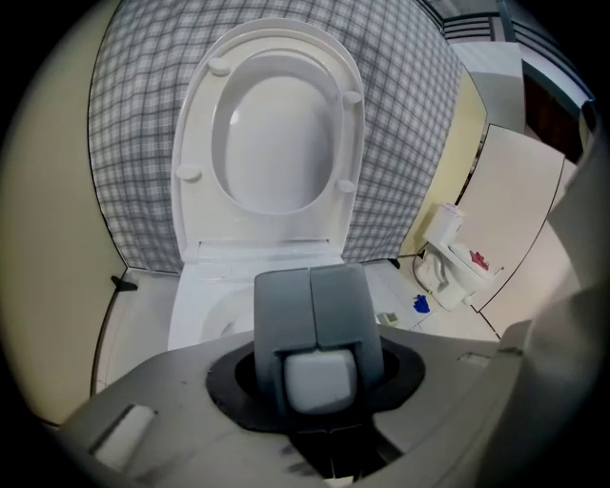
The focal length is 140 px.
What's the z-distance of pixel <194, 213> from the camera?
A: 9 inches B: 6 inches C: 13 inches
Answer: A: 9 inches
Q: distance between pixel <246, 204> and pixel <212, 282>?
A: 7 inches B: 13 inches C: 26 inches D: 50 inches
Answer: A: 7 inches
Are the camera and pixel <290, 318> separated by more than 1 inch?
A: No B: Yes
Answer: B: Yes
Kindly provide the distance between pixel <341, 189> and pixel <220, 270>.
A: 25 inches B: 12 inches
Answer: B: 12 inches
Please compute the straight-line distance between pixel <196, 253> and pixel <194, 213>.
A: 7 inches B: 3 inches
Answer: B: 3 inches
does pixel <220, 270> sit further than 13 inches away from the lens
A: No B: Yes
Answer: A: No
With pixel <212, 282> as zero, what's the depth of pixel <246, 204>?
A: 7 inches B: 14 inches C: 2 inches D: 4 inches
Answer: C: 2 inches
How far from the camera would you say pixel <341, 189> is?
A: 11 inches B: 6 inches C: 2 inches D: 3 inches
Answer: A: 11 inches
